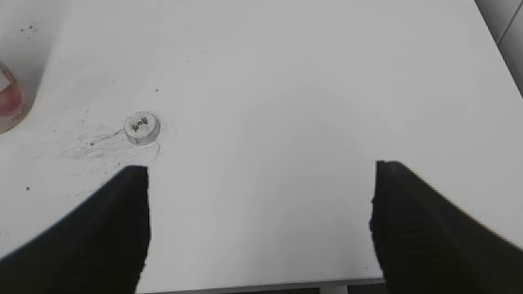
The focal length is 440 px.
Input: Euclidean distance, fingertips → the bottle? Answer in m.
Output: 0.359 m
